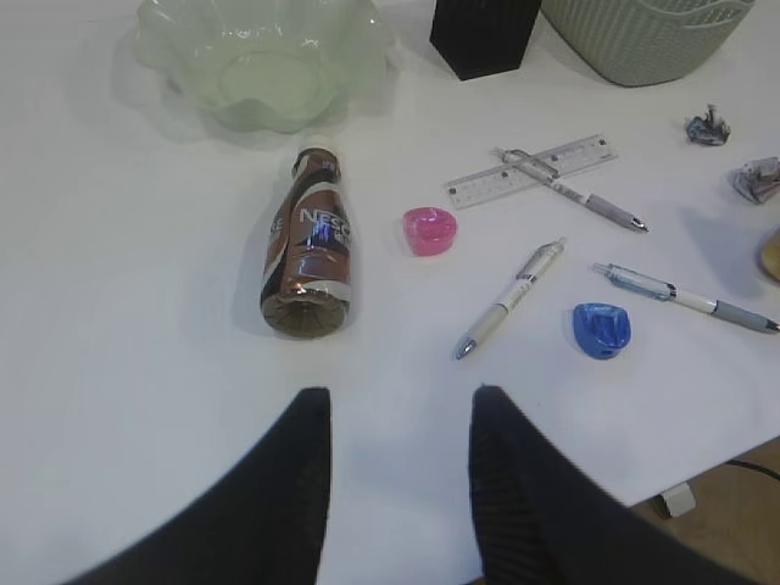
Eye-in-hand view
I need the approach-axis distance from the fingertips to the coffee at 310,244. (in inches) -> 10.5
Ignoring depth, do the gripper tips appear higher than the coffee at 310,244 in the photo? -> no
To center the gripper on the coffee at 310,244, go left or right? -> left
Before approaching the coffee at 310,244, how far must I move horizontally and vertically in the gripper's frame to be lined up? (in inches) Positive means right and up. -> (-2.2, -1.9)
